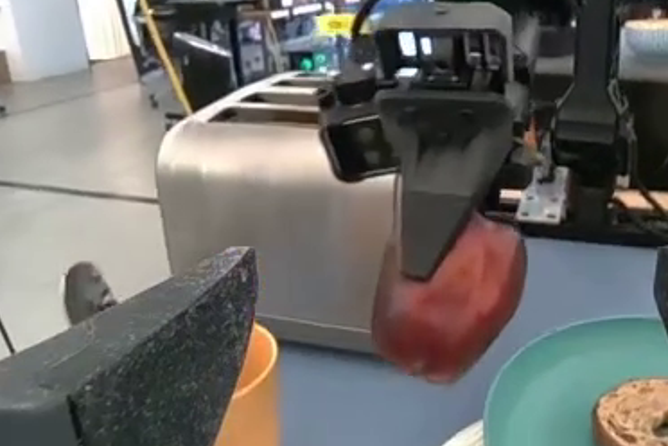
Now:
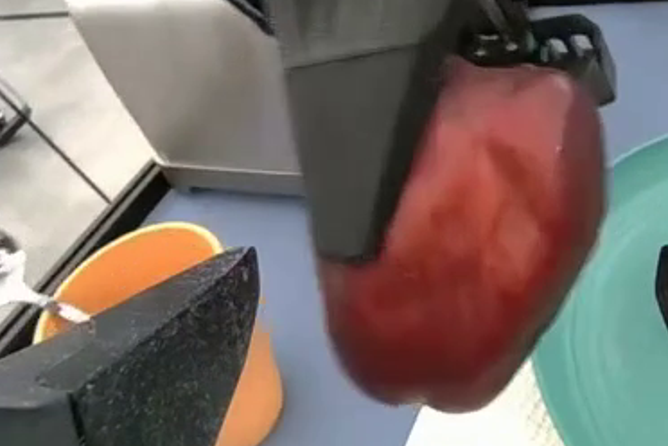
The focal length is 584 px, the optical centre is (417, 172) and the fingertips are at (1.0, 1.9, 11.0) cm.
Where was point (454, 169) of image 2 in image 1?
[470, 253]
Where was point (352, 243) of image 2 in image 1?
[422, 270]
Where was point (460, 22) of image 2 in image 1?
[485, 195]
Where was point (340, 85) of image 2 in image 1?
[431, 205]
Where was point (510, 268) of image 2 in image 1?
[483, 304]
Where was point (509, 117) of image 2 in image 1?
[494, 239]
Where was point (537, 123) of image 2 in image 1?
[505, 244]
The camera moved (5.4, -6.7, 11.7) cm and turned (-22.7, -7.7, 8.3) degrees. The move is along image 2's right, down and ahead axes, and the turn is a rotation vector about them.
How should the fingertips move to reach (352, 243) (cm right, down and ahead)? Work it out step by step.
Match in image 1: (422, 270)
Lens distortion: small
Without the rotation = (422, 270) rotated by (22.7, 7.7, -8.3) degrees = (500, 28)
Parallax in y = 28 − 243 = -215 px
Pixels from centre = 28 − 172 = -144 px
Depth = (focal length × move down − pixels from centre × move ahead) / parallax = (584 × (-6.7) − (-144) × 11.7) / (-215) = (-3912.8 − (-1684.8)) / (-215) = -2228 / (-215) = 10.4 cm
Right of the camera = (x − centre x) × depth / focal length = (352 − 417) × 10.4 / 584 = -1.2 cm
Down from the camera = (y − centre y) × depth / focal length = (243 − 172) × 10.4 / 584 = 1.3 cm
From the fingertips = (right, down, depth) − fingertips = (-1.2, 1.3, 10.4) − (1.0, 1.9, 11.0) = (-2.2, -0.6, -0.6) cm
Between the fingers? maybe
